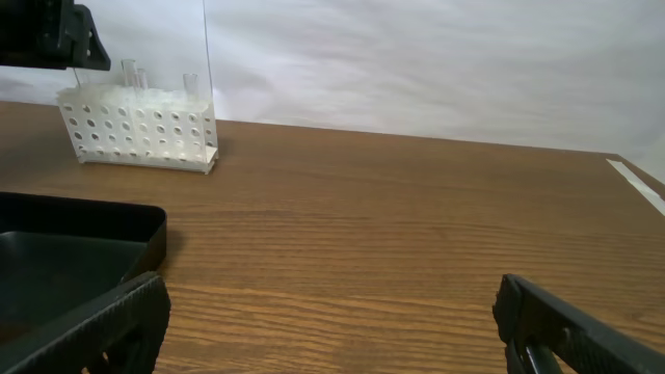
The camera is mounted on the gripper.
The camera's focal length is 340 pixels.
1. Along the gripper's forward direction, how far do the fingertips have left to the black tray seen at (79, 244)? Round it.
approx. 0.16 m
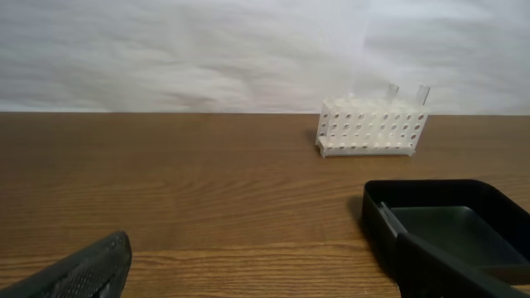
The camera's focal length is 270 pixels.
2. Along the gripper's forward direction, how far do the fingertips have left to the black tray seen at (455, 212)? Round it.
approx. 0.23 m
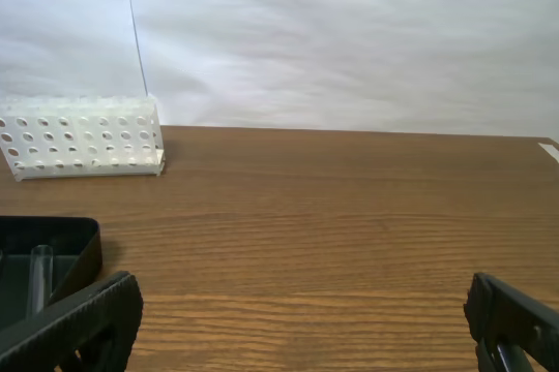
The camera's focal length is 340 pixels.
3. Along the gripper's forward direction, how far do the fingertips have left to the black tray seen at (12, 233)? Round it.
approx. 0.15 m
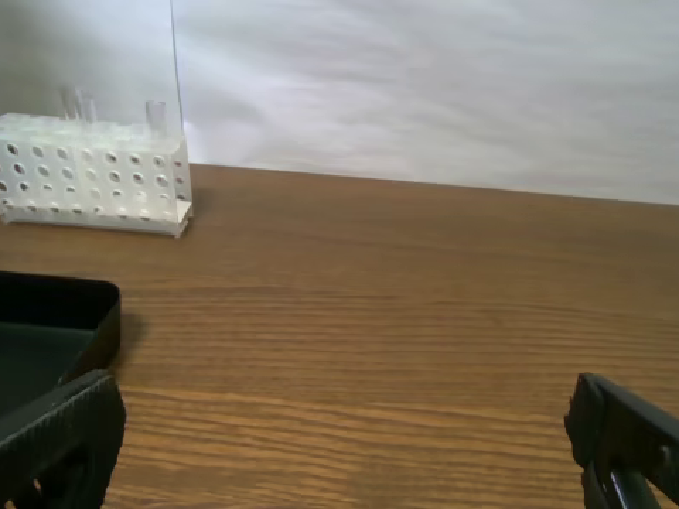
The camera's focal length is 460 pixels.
4. Along the gripper's forward direction, how far do the fingertips have left to the black tray seen at (2, 332)? Round it.
approx. 0.16 m
